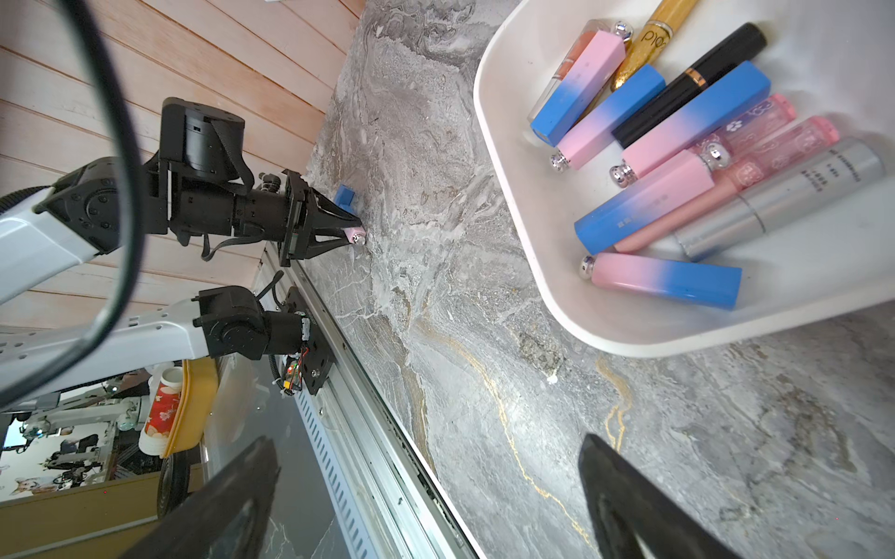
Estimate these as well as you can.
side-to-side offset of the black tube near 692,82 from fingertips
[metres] 0.158 metres right
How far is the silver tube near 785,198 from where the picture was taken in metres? Approx. 0.155 metres
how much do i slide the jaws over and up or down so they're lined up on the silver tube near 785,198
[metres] 0.174 metres right / 0.051 metres up
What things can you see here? I can see a white container, pink and blue tubes, a gold tube, a black tube, a silver tube, robot arms, a marbled surface and wooden planks.
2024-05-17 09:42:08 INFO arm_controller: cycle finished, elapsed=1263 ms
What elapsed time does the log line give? 1263 ms
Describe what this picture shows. A robot's wrist camera looks down at a grey marbled surface with a white container of cosmetic tubes, while another robot arm reaches in from the left with its gripper.
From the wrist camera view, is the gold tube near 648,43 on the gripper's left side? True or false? False
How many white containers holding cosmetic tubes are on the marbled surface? There is one white container.
